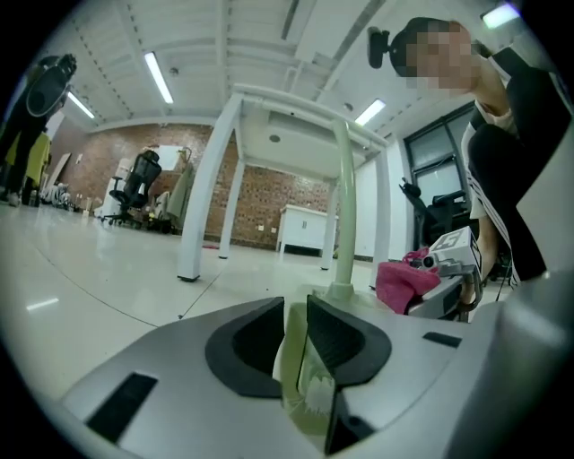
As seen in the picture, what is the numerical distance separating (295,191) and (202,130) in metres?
2.494

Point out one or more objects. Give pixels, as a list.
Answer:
- handle [342,214]

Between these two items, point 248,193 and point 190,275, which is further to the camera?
point 248,193

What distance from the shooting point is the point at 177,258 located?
0.540m

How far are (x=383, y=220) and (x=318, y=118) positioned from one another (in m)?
0.526

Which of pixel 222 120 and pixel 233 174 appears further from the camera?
pixel 233 174

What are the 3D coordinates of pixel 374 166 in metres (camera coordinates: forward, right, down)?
(2.607, 1.874, -1.432)

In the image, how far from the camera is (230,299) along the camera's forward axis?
0.988 ft

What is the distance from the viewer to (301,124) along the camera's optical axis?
509 mm

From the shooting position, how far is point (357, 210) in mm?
3054

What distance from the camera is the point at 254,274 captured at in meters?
0.565

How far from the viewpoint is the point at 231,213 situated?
2.712 feet

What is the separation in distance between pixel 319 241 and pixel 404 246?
1.413 m

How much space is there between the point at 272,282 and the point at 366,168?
3460 mm

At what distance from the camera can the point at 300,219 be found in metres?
2.234

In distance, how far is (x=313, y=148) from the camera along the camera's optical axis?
61.8 centimetres

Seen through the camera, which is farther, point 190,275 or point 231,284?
point 231,284

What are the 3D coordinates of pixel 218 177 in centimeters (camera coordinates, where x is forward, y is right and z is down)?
(231.0, -139.3, -99.0)
